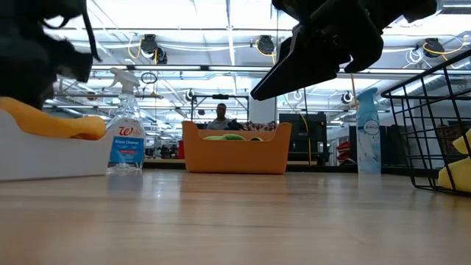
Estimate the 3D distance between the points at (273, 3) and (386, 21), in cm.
12.4
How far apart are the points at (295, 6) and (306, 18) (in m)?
0.019
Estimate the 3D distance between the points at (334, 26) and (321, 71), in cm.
5.6
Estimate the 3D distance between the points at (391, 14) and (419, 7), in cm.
4.3
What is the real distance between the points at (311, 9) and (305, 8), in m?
0.010
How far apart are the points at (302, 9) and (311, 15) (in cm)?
7.0
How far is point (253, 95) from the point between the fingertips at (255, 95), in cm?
2.1
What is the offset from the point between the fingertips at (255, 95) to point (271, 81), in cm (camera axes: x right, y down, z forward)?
1.5, -0.9, -3.2
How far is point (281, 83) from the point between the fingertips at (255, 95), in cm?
4.2
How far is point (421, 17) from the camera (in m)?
0.270
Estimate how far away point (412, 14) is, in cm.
27.7
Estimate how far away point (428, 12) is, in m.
0.258
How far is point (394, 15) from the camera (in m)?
0.255
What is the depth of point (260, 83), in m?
0.300
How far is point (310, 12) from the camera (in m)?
0.258
